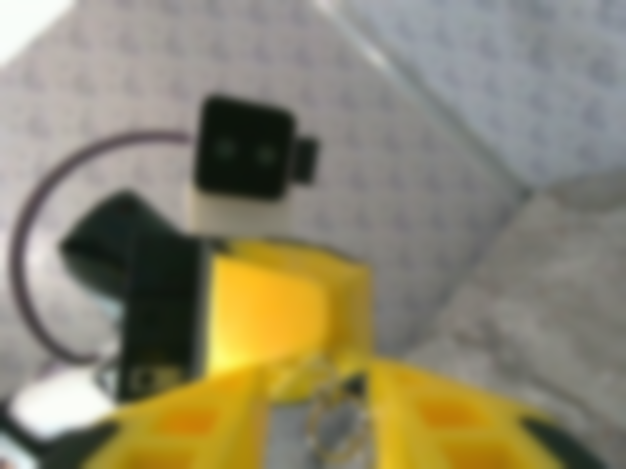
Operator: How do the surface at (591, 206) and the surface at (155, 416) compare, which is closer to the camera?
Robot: the surface at (155, 416)
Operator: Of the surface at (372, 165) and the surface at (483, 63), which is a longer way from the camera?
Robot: the surface at (372, 165)
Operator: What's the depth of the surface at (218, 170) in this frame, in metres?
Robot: 0.162 m
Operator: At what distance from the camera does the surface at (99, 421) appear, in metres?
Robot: 0.066 m
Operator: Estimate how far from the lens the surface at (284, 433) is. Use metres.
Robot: 0.770 m
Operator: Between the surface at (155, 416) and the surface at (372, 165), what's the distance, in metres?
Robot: 0.795 m
